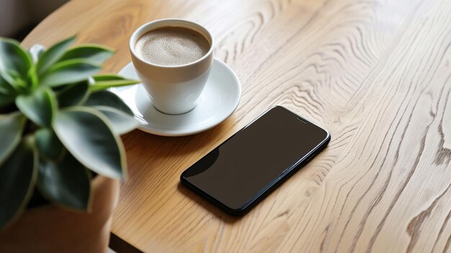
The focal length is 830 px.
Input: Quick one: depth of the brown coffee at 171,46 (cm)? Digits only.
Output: 86.2
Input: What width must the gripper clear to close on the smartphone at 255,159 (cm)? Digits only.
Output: 6.5
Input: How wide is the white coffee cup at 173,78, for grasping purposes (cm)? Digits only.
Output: 9.6
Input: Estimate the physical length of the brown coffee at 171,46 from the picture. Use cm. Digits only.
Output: 7.8
